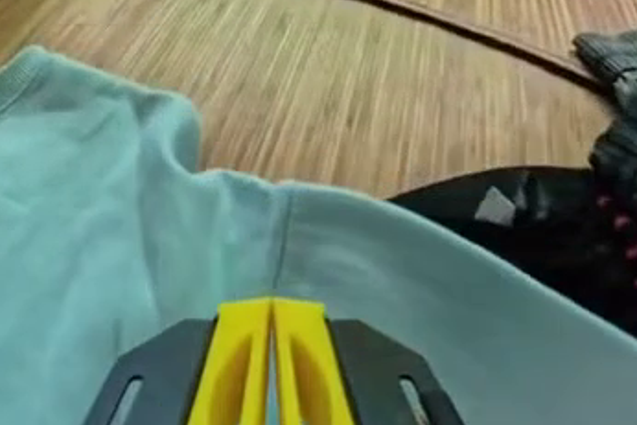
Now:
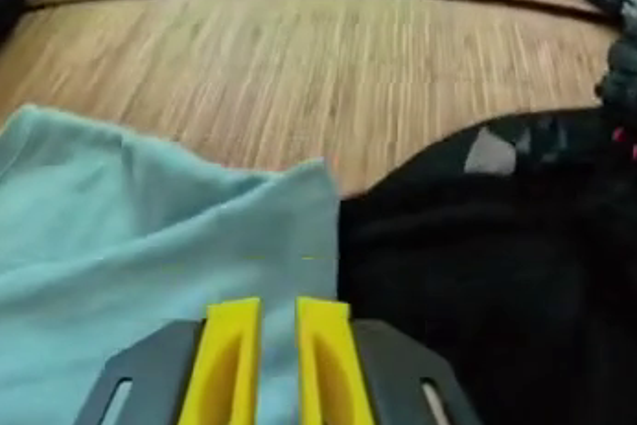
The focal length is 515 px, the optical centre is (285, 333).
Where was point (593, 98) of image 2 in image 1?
[584, 162]
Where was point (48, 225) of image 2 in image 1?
[48, 177]
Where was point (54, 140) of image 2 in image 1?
[59, 86]
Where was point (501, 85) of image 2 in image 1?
[502, 131]
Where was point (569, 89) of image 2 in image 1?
[560, 148]
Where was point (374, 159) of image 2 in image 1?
[385, 176]
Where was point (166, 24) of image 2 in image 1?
out of view
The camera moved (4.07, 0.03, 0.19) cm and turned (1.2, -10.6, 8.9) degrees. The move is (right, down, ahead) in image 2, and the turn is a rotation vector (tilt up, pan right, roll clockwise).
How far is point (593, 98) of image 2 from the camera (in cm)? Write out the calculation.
In image 1: (584, 162)
Lens distortion: too large to triangulate
Depth by eye ≈ 24.8 cm
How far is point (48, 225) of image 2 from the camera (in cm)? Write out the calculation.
In image 1: (48, 177)
Lens distortion: too large to triangulate
Depth by eye ≈ 24.4 cm
